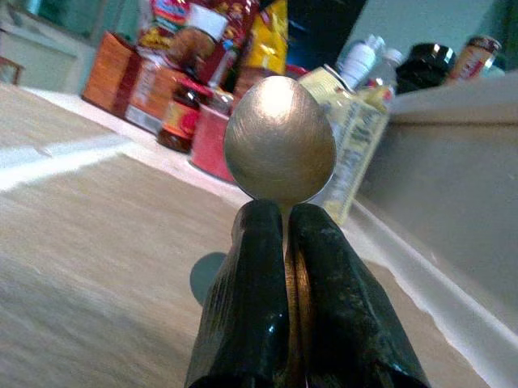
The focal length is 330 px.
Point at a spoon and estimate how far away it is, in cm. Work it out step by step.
Position in the image: (279, 140)
Endpoints: (241, 100), (317, 192)
Apparent size = sqrt((317 - 241)^2 + (192 - 100)^2) = 119 px
Real size: about 4.7 cm
Depth = focal length * real size / apparent size = 330 * 4.7 / 119 = 13.0 cm
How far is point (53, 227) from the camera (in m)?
0.170
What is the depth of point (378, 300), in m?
0.061
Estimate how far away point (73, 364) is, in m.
0.109
